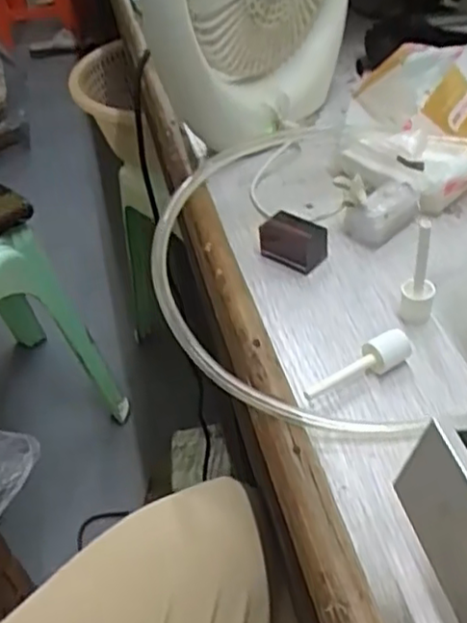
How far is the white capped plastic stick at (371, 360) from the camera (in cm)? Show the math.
Edges: (305, 395), (409, 339)
Physical size ≈ 6.3 cm
Size in pixels = √((409 − 305)² + (395 − 339)²) = 118 px
Focal length ≈ 670 px
Distance = focal length × physical size ÷ size in pixels = 670 × 6.3 ÷ 118 = 35.8 cm
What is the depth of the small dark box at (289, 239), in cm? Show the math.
Edges: (259, 226), (327, 256)
Physical size ≈ 4.8 cm
Size in pixels = √((327 − 259)² + (256 − 226)²) = 74 px
Distance = focal length × physical size ÷ size in pixels = 670 × 4.8 ÷ 74 = 43.5 cm
